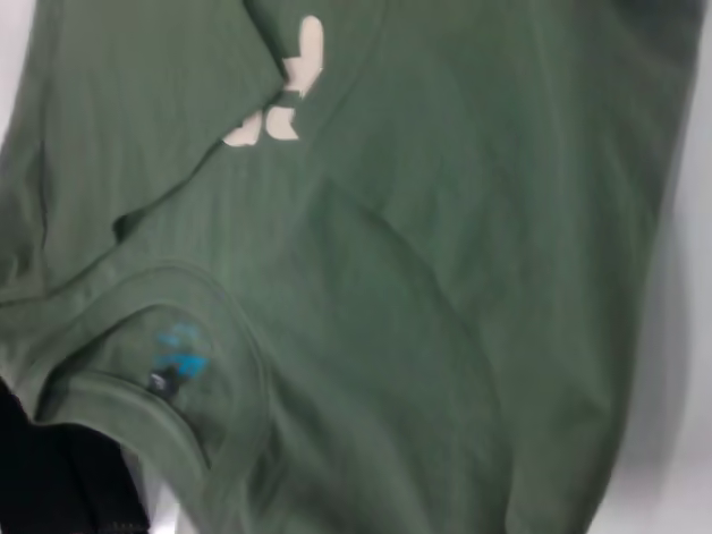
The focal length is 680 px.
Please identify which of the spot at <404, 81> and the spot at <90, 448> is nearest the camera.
spot at <404, 81>
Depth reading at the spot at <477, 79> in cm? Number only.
23.9
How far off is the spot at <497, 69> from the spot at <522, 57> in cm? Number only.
1.0
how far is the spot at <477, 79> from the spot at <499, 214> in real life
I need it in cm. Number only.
4.7
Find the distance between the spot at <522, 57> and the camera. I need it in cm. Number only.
22.8
